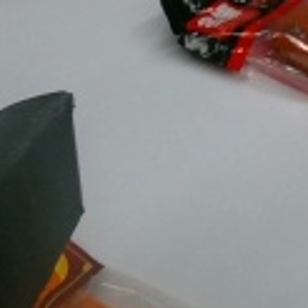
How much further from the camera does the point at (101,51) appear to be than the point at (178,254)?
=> 9.1 cm
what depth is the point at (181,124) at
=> 30.1 cm
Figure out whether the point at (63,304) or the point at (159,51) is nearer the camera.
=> the point at (63,304)
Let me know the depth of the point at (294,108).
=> 30.6 cm
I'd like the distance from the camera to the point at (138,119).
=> 30.3 cm
